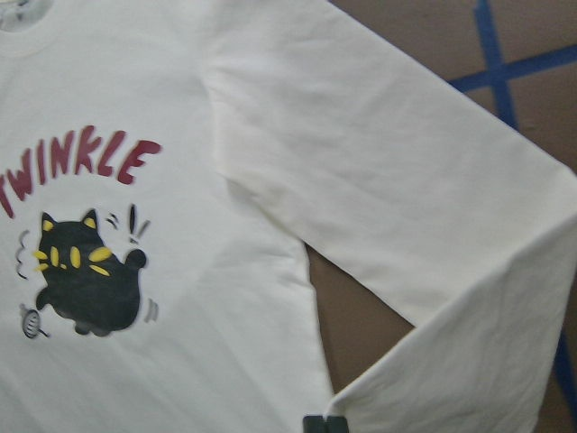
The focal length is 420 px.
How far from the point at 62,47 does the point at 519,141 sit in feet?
1.375

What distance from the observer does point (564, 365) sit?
0.256 meters

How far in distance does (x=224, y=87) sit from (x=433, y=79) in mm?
162

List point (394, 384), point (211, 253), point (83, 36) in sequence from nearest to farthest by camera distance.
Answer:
point (394, 384), point (211, 253), point (83, 36)

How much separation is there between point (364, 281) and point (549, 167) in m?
0.139

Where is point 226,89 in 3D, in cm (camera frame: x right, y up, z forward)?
(-5.1, 10.3, 34.1)

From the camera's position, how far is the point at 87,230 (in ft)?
1.322

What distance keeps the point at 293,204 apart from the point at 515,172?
0.152 meters

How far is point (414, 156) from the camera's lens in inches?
11.32

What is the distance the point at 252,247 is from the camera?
0.326 metres

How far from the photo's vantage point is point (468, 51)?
272 mm

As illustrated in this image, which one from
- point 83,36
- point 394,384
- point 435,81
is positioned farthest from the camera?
point 83,36

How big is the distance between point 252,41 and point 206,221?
0.492 ft

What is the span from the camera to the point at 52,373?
1.404 ft

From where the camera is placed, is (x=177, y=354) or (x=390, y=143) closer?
(x=390, y=143)

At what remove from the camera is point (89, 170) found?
0.400 metres

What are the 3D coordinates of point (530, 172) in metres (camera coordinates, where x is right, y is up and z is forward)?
(0.151, 0.027, 0.261)

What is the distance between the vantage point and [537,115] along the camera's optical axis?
0.258 m

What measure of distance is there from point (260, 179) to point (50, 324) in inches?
11.03

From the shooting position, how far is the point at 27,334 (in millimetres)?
442

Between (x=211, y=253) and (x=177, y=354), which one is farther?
(x=177, y=354)

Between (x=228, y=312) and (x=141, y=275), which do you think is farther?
(x=141, y=275)

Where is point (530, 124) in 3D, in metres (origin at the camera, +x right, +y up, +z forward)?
(0.150, 0.057, 0.260)
